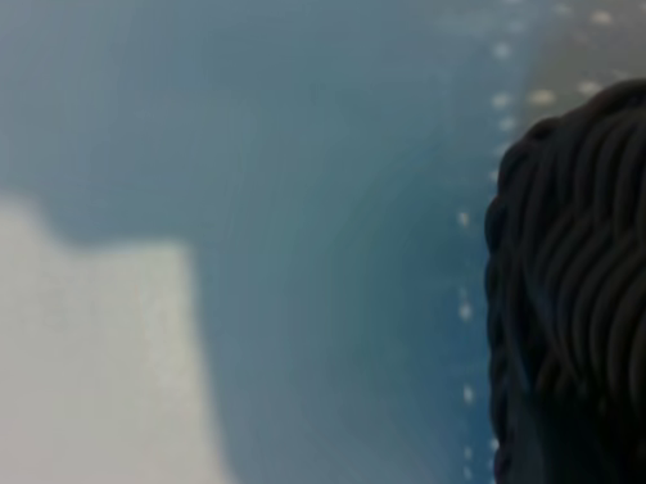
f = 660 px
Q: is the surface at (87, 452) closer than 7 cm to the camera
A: no
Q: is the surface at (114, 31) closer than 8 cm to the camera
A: no
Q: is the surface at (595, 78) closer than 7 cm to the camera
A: no
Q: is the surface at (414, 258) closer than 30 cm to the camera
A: yes
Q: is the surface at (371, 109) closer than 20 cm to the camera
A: yes
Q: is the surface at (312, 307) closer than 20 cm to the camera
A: yes
